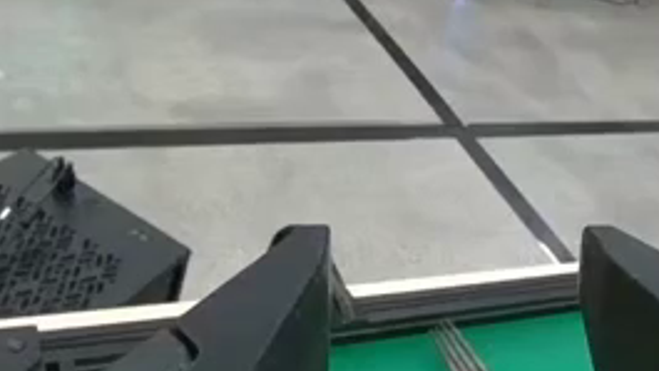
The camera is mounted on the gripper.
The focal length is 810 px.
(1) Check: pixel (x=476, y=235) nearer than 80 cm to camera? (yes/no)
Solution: no
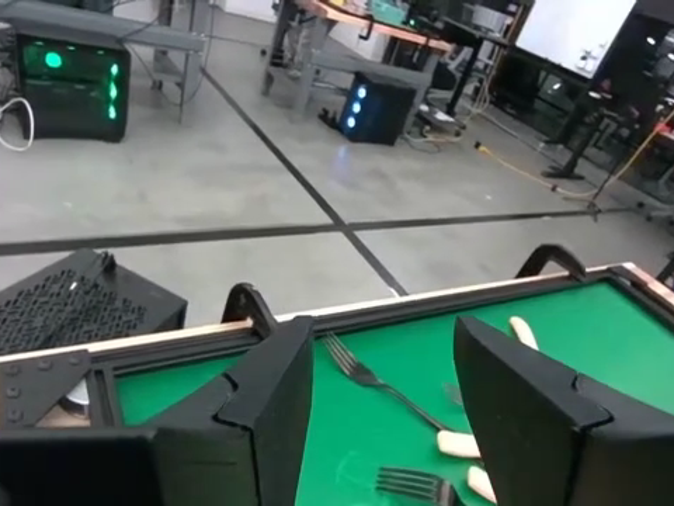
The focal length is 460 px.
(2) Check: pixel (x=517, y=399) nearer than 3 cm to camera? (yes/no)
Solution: no
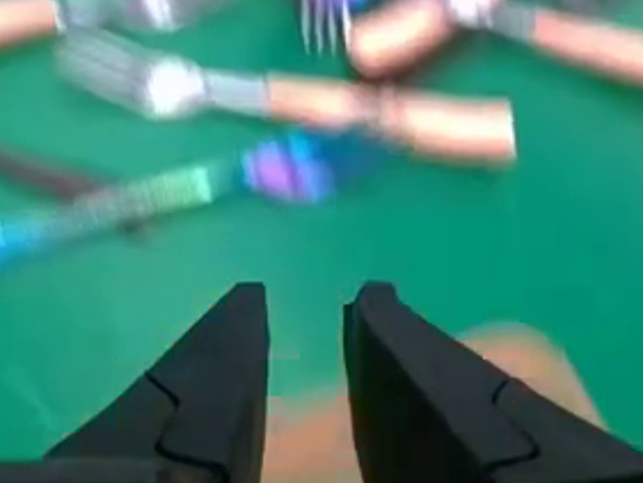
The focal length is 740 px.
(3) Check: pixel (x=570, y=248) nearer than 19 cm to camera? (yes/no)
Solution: no
